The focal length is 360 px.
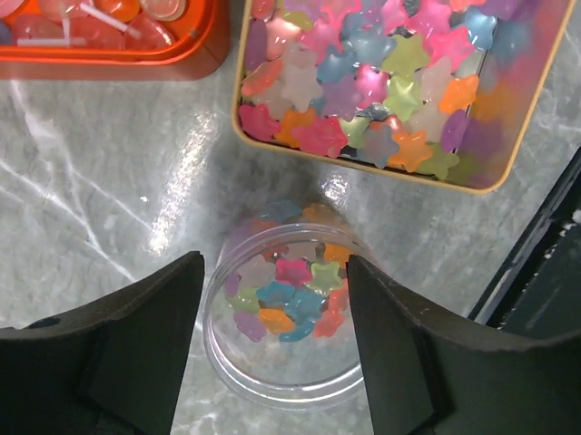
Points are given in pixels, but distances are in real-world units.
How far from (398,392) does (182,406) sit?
0.189 meters

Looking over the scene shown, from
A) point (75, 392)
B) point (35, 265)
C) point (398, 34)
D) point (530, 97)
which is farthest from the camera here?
point (35, 265)

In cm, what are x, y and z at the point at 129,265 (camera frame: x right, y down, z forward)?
(-8.9, 2.6, 19.7)

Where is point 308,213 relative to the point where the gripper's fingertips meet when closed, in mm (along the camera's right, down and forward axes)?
(15, -21, 26)

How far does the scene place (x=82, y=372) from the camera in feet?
0.213

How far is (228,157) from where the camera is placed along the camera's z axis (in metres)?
0.185

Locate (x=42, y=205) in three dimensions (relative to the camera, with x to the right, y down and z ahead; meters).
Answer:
(-0.130, -0.008, 0.185)

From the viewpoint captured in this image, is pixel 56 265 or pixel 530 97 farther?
pixel 56 265

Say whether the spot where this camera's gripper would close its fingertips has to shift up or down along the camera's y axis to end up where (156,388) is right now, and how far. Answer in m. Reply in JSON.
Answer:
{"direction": "down", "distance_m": 0.030}

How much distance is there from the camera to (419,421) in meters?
0.072

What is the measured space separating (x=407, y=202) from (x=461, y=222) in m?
0.036

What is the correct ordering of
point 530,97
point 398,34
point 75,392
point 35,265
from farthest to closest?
1. point 35,265
2. point 398,34
3. point 530,97
4. point 75,392

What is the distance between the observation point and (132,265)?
197 mm

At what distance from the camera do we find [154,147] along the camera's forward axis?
0.181m

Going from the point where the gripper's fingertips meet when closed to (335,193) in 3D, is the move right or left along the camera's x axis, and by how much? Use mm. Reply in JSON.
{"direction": "right", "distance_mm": 31}

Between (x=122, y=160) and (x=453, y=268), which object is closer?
(x=122, y=160)

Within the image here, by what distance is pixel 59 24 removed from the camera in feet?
0.513

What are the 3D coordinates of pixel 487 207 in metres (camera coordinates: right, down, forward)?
(0.114, -0.007, 0.202)

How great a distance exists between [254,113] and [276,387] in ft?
0.415

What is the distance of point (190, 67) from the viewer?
0.471 ft

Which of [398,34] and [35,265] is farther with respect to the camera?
[35,265]

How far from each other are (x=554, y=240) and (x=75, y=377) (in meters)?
0.246

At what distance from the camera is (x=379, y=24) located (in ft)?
0.529

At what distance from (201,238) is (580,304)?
235mm

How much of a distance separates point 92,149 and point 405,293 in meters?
0.164

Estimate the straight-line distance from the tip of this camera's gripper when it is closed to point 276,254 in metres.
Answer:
0.032

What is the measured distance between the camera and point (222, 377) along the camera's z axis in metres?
0.158
